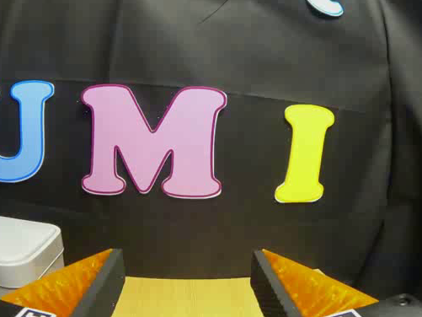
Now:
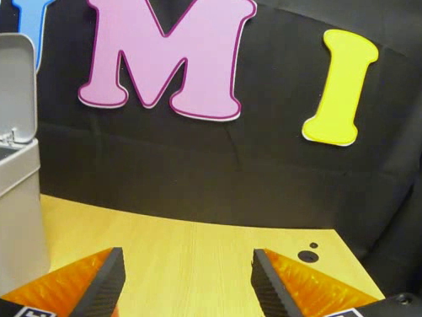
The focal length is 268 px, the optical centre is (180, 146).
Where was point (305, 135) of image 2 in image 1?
[277, 199]
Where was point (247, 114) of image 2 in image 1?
[226, 190]
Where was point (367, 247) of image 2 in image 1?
[353, 276]
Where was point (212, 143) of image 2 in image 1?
[200, 215]
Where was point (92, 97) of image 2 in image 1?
[94, 186]
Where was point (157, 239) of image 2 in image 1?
[163, 296]
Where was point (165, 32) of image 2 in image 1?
[152, 128]
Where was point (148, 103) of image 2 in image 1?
[143, 189]
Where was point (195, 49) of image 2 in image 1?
[179, 141]
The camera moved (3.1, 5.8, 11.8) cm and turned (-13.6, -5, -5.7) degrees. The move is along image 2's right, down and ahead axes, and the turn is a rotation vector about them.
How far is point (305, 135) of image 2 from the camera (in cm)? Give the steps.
In image 1: (277, 199)
Lens distortion: too large to triangulate
Estimated depth ≈ 59.7 cm
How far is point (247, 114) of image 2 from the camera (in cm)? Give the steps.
In image 1: (226, 190)
Lens distortion: too large to triangulate
Estimated depth ≈ 58.1 cm
